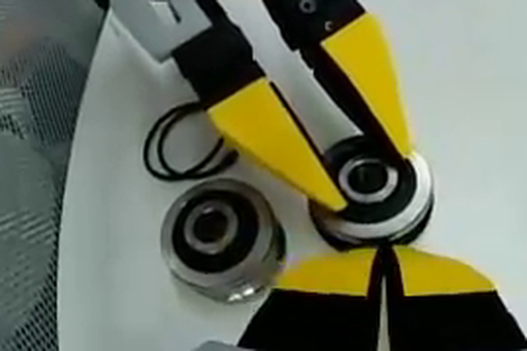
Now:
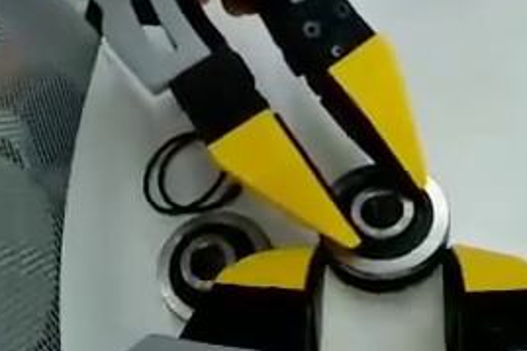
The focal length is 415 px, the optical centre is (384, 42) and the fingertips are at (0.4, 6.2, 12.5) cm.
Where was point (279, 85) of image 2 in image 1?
[275, 57]
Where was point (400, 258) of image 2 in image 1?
[383, 222]
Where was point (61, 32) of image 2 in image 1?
[65, 8]
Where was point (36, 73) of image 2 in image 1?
[38, 48]
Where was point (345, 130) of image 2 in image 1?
[336, 102]
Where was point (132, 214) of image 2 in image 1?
[133, 181]
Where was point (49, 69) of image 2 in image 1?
[51, 44]
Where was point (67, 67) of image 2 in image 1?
[69, 42]
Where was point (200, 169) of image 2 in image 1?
[199, 137]
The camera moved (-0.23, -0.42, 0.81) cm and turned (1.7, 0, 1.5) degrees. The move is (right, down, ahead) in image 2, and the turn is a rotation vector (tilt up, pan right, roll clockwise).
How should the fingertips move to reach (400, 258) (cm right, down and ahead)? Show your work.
Match in image 1: (383, 222)
Lens distortion: too large to triangulate
Estimated depth: about 11.0 cm
Right of the camera: about 0.5 cm
Down from the camera: about 6.3 cm
Offset = (right, down, depth) - fingertips = (0.5, 6.3, 11.0) - (0.4, 6.2, 12.5) = (0.1, 0.1, -1.5) cm
Between the fingers? yes
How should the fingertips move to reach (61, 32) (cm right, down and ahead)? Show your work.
Match in image 1: (65, 8)
Lens distortion: too large to triangulate
Estimated depth: about 22.9 cm
Right of the camera: about -23.0 cm
Down from the camera: about -0.7 cm
Offset = (right, down, depth) - fingertips = (-23.0, -0.7, 22.9) - (0.4, 6.2, 12.5) = (-23.4, -6.9, 10.4) cm
Between the fingers? no
